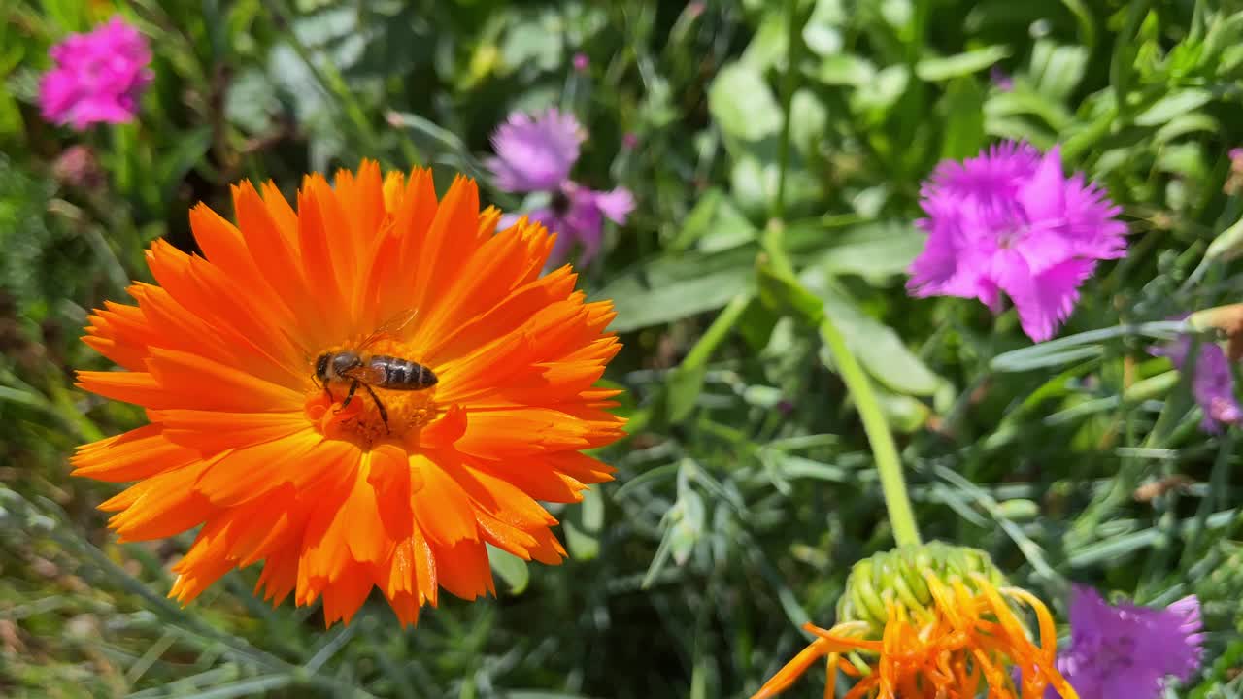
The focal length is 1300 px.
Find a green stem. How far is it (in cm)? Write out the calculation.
Position in the image: (861, 405)
Endpoints: (775, 220), (919, 541)
Span in pixels = sqrt((919 - 775)^2 + (541 - 220)^2) = 352 px
Real span: about 4.1 cm
Distance = focal length * real span / span in pixels = 1300 * 4.1 / 352 = 15.1 cm
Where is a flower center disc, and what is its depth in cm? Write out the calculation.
Position in the image: (367, 407)
Endpoints: (303, 410), (434, 399)
Span in pixels = sqrt((434 - 303)^2 + (410 - 399)^2) = 131 px
Real span: about 1.6 cm
Distance = focal length * real span / span in pixels = 1300 * 1.6 / 131 = 15.9 cm
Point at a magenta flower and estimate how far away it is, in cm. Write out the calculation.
Position in the image: (1015, 234)
Endpoints: (918, 224), (1124, 247)
Span in pixels = sqrt((1124 - 918)^2 + (247 - 224)^2) = 207 px
Real span: about 2.5 cm
Distance = focal length * real span / span in pixels = 1300 * 2.5 / 207 = 15.7 cm
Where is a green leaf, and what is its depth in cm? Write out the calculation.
Position in the image: (1080, 346)
Endpoints: (993, 366), (1185, 323)
Span in pixels = sqrt((1185 - 993)^2 + (366 - 323)^2) = 197 px
Real span: about 2.5 cm
Distance = focal length * real span / span in pixels = 1300 * 2.5 / 197 = 16.5 cm
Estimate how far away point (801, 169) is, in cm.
20.7
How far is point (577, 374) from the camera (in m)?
0.139
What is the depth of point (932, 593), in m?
0.127
